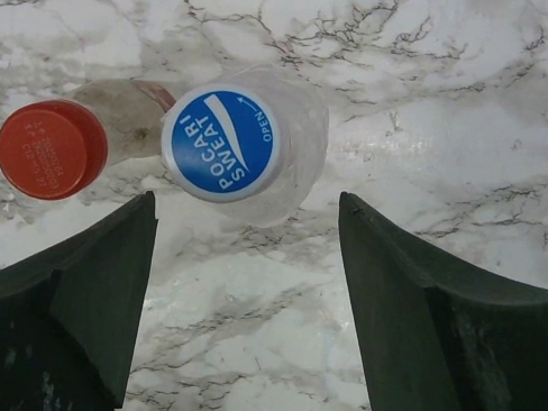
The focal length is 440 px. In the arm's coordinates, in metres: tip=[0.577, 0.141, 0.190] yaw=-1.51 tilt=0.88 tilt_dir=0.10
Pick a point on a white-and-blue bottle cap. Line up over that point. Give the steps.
White-and-blue bottle cap: pixel (220, 131)
Where the gripper would land: (245, 204)
Gap right in the picture: about -0.005 m
Gap up in the picture: about 0.023 m
Picture right, in the arm's axes = (cos(yaw), sin(yaw)) = (cos(-1.51), sin(-1.51)) = (0.061, -0.998)
Picture up, in the arm's axes = (-sin(yaw), cos(yaw)) = (0.998, 0.061)
Move = gap right * picture right + gap up * picture up = -0.005 * (0.061, -0.998) + 0.023 * (0.998, 0.061) = (0.023, 0.006) m
Target = tip + move = (0.577, 0.141) + (0.023, 0.006) = (0.600, 0.147) m
Distance to move = sqrt(0.023^2 + 0.006^2) = 0.024 m
Lined up to begin with (within 0.02 m)? 0.024 >= 0.02, so no
